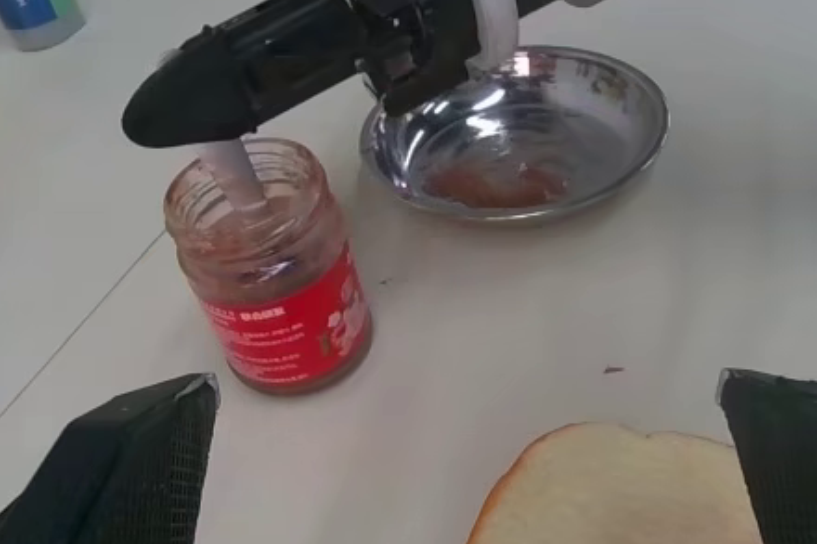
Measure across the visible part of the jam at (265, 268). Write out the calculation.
Actual size ≈ 5.2 cm
Edges: (195, 293), (347, 239)
Size in pixels = sqrt((347 - 195)^2 + (293 - 239)^2) = 161 px
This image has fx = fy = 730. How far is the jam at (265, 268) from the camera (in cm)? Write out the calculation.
Distance from the camera = focal length * actual size / size in pixels = 730 * 5.2 / 161 = 23.6 cm
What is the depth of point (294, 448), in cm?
25.5
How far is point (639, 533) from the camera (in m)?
0.20
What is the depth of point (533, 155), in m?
0.34
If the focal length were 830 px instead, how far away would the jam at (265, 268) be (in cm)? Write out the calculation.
Distance from the camera = focal length * actual size / size in pixels = 830 * 5.2 / 161 = 26.8 cm
